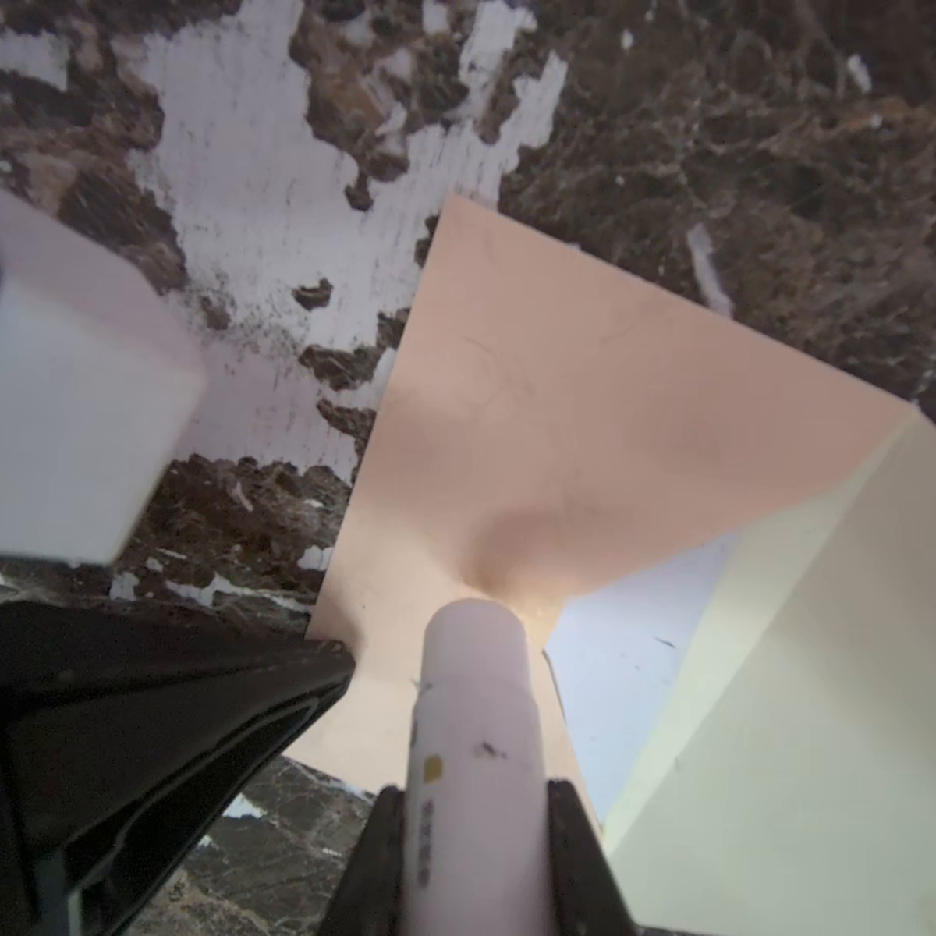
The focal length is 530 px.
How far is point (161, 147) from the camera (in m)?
0.117
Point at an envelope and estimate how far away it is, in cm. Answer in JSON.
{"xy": [720, 518], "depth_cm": 13.0}
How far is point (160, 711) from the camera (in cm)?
9.8
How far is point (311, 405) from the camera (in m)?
0.132
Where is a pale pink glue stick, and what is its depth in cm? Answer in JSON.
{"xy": [476, 869], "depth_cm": 7.2}
